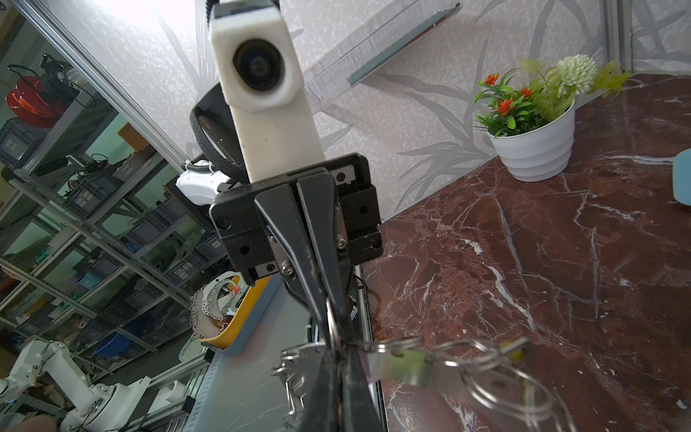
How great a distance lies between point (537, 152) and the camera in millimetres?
431

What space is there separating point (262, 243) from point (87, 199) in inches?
107.50

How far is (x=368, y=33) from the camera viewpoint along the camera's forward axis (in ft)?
1.626

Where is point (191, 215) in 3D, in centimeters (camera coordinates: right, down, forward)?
(-24.4, -0.4, 41.0)

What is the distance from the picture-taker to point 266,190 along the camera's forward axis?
0.137 m

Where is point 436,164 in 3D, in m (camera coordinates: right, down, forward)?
(0.289, -0.144, 0.701)

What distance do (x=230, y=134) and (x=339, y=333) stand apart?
174mm

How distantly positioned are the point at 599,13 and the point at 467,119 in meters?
0.310

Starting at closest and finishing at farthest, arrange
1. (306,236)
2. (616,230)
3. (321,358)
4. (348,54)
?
(321,358) < (306,236) < (616,230) < (348,54)

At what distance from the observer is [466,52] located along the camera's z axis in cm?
57.2

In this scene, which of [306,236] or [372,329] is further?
[372,329]

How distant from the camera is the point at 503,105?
0.431 meters

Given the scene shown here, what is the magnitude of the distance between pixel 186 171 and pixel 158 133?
0.303 meters

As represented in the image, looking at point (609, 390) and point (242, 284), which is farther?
point (242, 284)

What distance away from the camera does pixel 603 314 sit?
291 millimetres

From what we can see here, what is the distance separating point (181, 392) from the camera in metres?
0.665

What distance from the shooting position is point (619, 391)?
24.5 cm
